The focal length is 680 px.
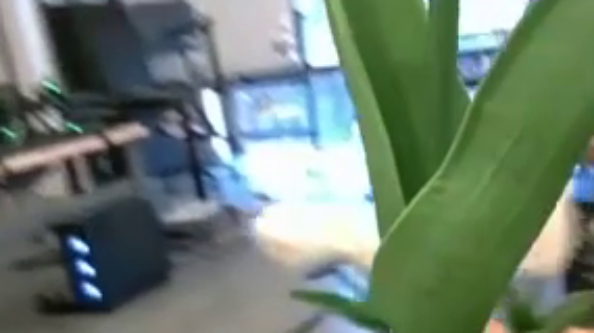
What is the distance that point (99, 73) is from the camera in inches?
163.79

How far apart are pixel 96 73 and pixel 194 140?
1.047m

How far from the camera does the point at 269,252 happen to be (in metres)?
3.990

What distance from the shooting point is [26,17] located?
4.972 meters

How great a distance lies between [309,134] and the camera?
544.8 cm

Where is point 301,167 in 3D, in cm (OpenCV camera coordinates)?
(4.9, 1.9, 552.2)

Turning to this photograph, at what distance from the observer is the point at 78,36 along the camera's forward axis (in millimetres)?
4147

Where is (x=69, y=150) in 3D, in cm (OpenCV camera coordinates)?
(-111.1, -6.6, 349.1)

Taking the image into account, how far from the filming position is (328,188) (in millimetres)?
5096

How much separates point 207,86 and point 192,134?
0.385 m

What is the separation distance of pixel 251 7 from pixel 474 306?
5.360m

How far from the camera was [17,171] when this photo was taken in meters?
3.345

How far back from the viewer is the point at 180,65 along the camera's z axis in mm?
4754

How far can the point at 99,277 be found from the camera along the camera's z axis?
11.415 ft

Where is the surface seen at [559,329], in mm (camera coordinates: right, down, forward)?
(130, 80, 317)
